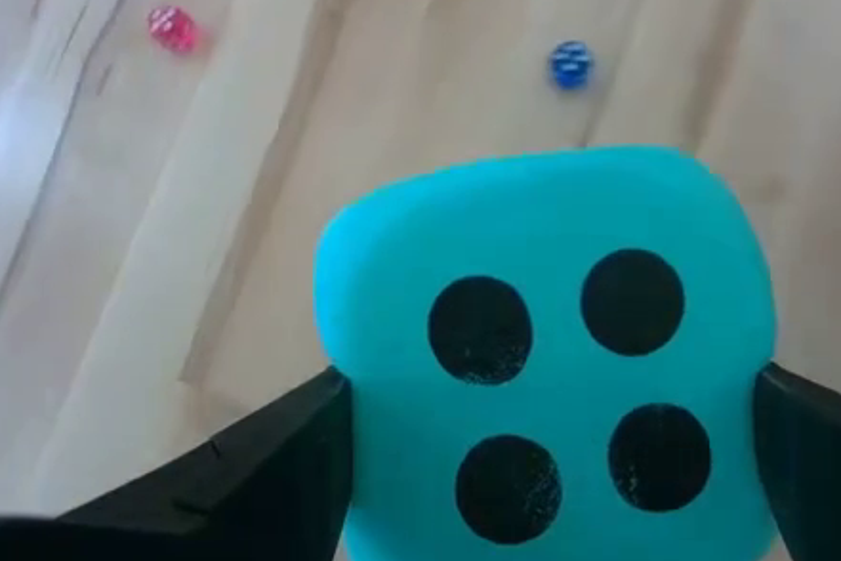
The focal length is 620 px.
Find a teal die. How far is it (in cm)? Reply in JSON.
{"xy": [544, 311], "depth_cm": 10.0}
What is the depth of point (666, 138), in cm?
25.6
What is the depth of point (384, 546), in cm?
9.6
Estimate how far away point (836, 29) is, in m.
0.257
